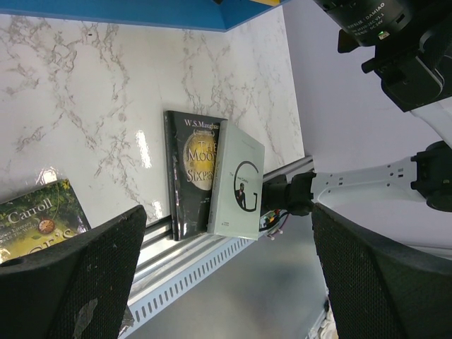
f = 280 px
In a Cartesian frame with y pointing up over the image, would subtracting the y of the grey book at [234, 215] from the y of the black book at [191, 133] give a negative or positive number?
Positive.
If pixel rows were numbered from the bottom of the photo upward, which of the grey book at [234, 215] or the black book at [191, 133] would sit on a lower-numbered row?
The grey book.
Suppose the black book at [191, 133] was the goal and the gripper had been traveling to the right as the camera sees it. Has it stopped short or overshot?
Overshot.
